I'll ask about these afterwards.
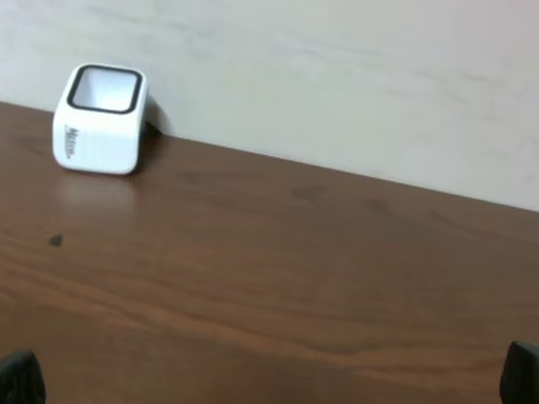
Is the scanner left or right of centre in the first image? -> Left.
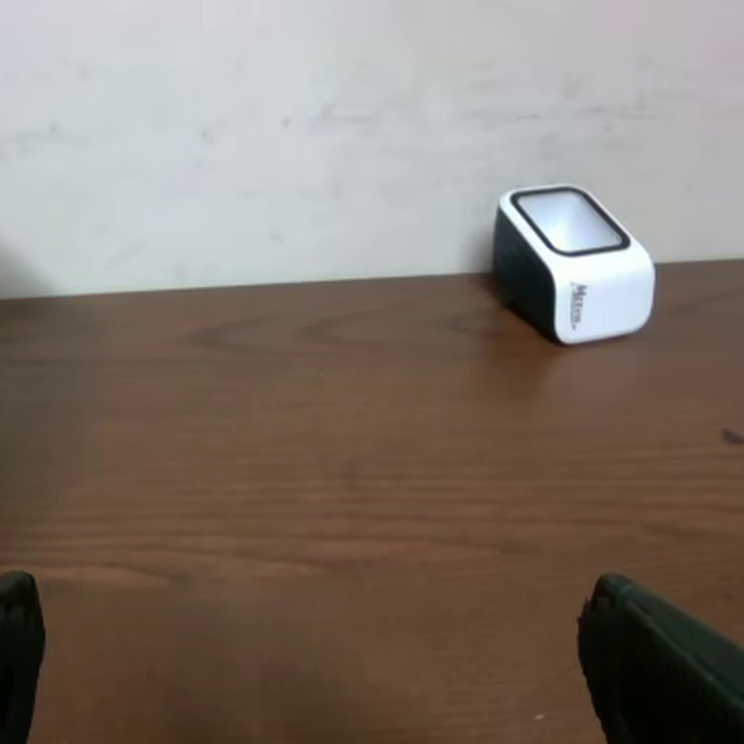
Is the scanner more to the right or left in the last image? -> Right.
